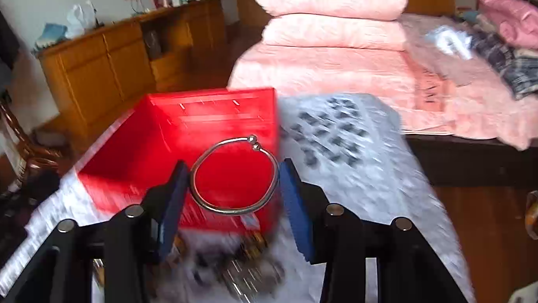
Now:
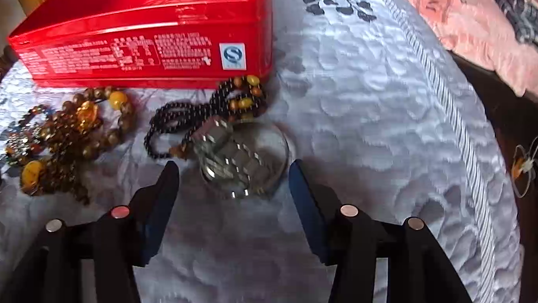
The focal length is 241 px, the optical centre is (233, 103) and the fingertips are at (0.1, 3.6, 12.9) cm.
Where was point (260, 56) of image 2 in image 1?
[268, 215]
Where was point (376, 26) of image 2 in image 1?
[359, 169]
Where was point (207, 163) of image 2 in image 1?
[232, 284]
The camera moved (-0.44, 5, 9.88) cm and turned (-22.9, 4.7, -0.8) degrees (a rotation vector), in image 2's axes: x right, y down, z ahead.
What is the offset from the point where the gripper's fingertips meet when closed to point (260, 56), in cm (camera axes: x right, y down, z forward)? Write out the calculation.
Match in image 1: (268, 215)
Lens distortion: too large to triangulate
Depth ≈ 14.5 cm
Right of the camera = (x − centre x) × depth / focal length = (260 − 233) × 14.5 / 241 = 1.6 cm
Down from the camera = (y − centre y) × depth / focal length = (56 − 103) × 14.5 / 241 = -2.8 cm
From the fingertips = (right, down, depth) − fingertips = (1.6, -2.8, 14.5) − (0.1, 3.6, 12.9) = (1.5, -6.4, 1.6) cm
Would the fingertips close on that exact spot? no
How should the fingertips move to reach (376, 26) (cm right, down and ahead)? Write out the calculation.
Match in image 1: (359, 169)
Lens distortion: too large to triangulate
Depth ≈ 20.5 cm
Right of the camera ≈ 14.6 cm
Down from the camera ≈ -7.9 cm
From the fingertips = (right, down, depth) − fingertips = (14.6, -7.9, 20.5) − (0.1, 3.6, 12.9) = (14.5, -11.5, 7.6) cm
Would the fingertips close on that exact spot? no
